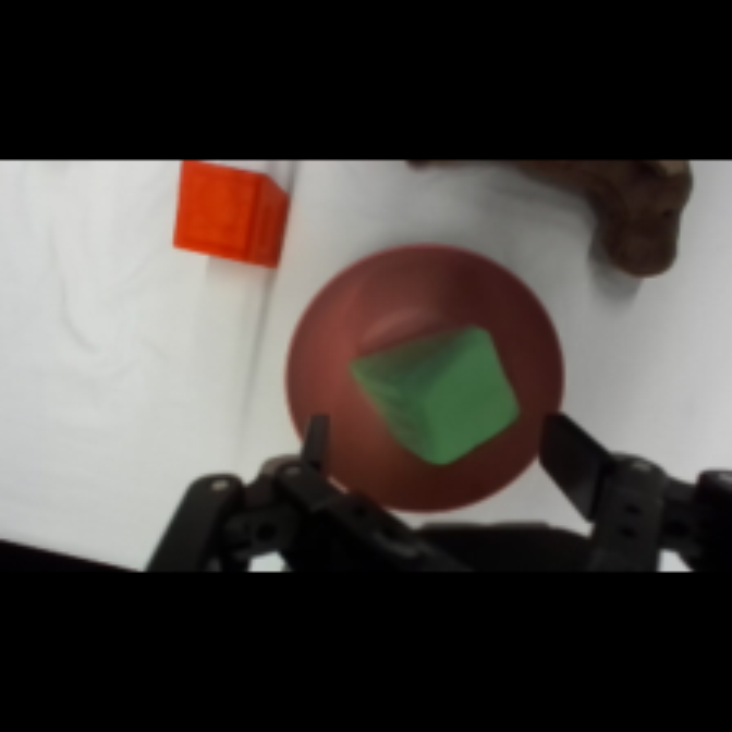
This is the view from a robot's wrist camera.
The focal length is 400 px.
* **camera-to-spot at pixel [629, 178] distance:** 24 centimetres
* **depth reading for the spot at pixel [308, 272]:** 31 centimetres
* **the pink bowl @ [334, 351] vs the red-orange block @ [230, 214] nearer camera:** the red-orange block
* **the spot at pixel [517, 455] camera distance:** 27 centimetres
* **distance from the red-orange block @ [230, 214] to the spot at pixel [472, 282]:** 16 centimetres
* **distance from camera to the spot at pixel [544, 210]:** 29 centimetres
* **the spot at pixel [151, 184] rearward offset from the spot at pixel [651, 236]:** 6 centimetres
